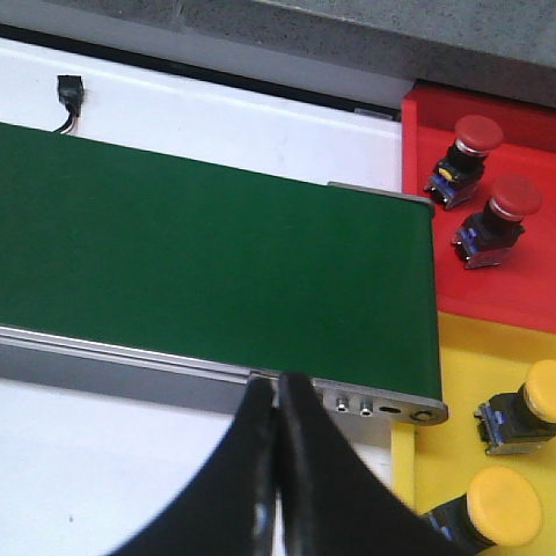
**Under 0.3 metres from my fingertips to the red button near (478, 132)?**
no

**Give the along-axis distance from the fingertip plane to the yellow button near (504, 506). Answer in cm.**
12.5 centimetres

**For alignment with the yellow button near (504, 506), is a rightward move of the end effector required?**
yes

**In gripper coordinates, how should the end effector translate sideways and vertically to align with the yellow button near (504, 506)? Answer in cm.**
right: 10.8 centimetres, then down: 13.8 centimetres

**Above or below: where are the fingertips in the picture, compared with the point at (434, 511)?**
above

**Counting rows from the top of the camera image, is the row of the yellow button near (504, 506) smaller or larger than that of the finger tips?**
larger

